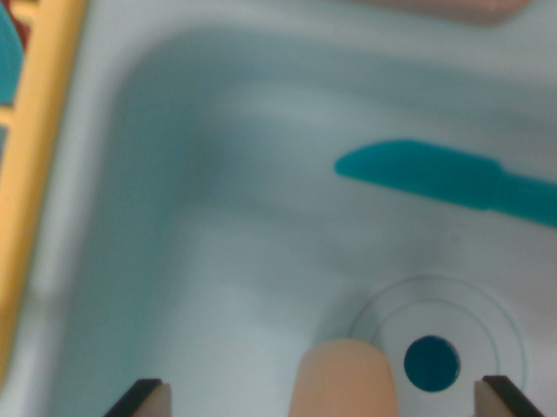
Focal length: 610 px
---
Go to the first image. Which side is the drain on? Right.
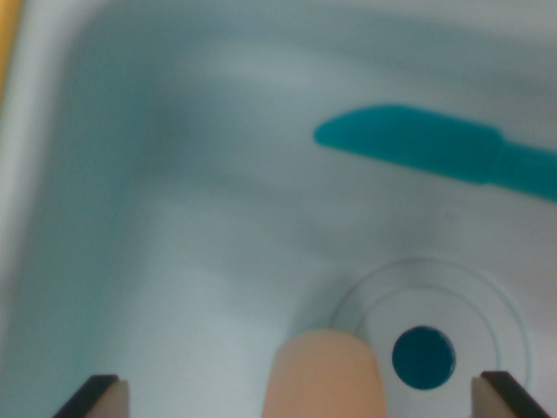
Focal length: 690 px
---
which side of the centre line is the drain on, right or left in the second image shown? Right.
